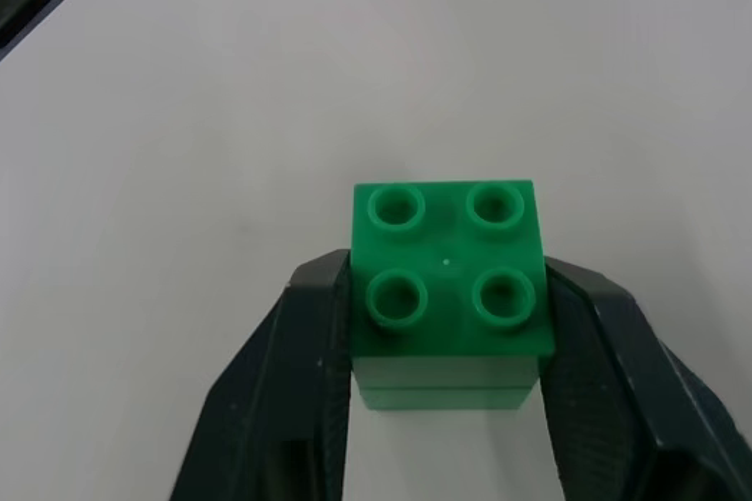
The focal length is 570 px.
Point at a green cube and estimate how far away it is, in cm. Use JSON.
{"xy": [451, 327], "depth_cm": 8.6}
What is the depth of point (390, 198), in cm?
9.7
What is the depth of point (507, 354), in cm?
8.4
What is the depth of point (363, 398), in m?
0.106
